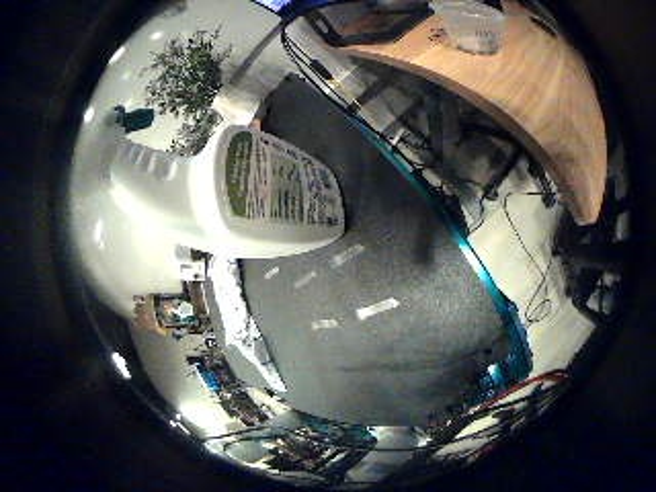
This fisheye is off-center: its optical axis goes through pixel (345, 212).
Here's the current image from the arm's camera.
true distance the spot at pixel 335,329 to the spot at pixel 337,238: 4 inches
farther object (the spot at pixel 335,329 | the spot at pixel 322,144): the spot at pixel 322,144
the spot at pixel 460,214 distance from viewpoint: 27 inches
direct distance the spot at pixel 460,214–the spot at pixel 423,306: 30 inches
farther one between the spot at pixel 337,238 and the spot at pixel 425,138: the spot at pixel 425,138
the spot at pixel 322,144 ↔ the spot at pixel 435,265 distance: 8 inches
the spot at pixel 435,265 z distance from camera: 4 inches
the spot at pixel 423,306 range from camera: 4 inches
